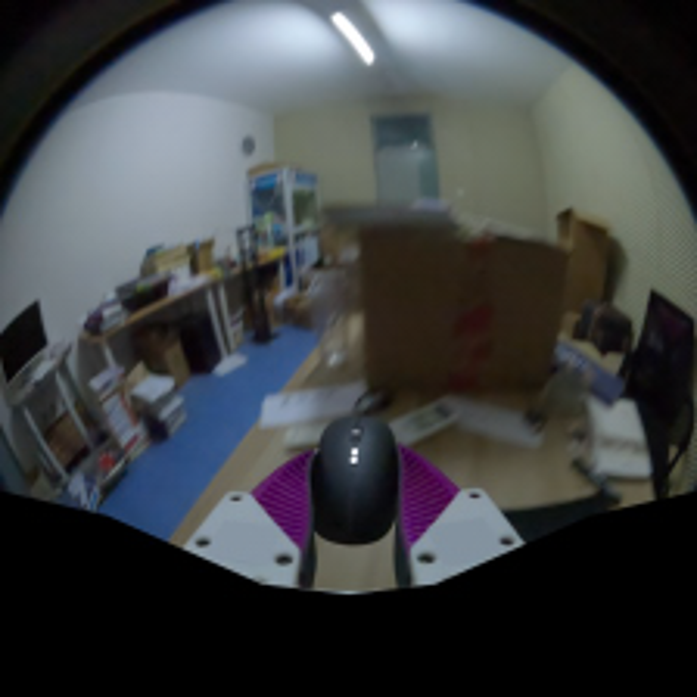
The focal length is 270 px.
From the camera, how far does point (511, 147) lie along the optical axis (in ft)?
7.679

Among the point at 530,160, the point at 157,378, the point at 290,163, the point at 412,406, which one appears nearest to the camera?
the point at 412,406

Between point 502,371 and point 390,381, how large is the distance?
229 mm

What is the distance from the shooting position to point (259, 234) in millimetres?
3033

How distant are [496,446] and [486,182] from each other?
3654 millimetres

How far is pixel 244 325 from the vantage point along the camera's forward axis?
288.0cm

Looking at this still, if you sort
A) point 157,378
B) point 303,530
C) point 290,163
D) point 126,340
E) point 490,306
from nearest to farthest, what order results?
point 303,530
point 490,306
point 157,378
point 126,340
point 290,163

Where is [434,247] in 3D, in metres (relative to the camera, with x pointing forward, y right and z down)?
(0.401, 0.136, -0.161)

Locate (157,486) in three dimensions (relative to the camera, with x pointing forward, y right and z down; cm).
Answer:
(102.5, -102.8, 74.6)

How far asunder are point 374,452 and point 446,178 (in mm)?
3780

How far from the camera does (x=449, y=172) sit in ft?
9.303

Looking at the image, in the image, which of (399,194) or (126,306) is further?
(399,194)

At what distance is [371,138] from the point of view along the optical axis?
2902 millimetres

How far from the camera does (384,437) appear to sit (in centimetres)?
14.2

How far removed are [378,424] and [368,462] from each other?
0.086 feet

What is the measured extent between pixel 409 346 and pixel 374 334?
0.066m

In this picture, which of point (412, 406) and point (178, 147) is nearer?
point (412, 406)

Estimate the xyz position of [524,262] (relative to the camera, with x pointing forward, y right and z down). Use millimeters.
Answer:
(380, 302, -146)

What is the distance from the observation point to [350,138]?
2975 millimetres

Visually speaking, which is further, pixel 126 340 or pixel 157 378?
pixel 126 340

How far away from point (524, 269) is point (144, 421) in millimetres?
2007

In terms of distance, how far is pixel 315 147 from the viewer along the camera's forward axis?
315.3 centimetres

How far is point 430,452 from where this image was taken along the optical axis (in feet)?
1.283
